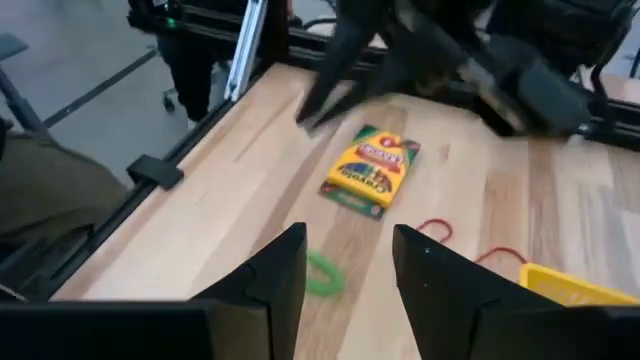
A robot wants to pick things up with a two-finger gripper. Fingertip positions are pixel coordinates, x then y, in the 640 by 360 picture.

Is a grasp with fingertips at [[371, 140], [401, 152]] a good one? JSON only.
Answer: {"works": false, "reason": "too_narrow"}

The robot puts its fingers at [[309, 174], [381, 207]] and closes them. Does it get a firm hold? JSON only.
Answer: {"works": false, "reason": "finger_hits_object"}

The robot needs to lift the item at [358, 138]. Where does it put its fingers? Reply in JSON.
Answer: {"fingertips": [[339, 149], [414, 179]]}

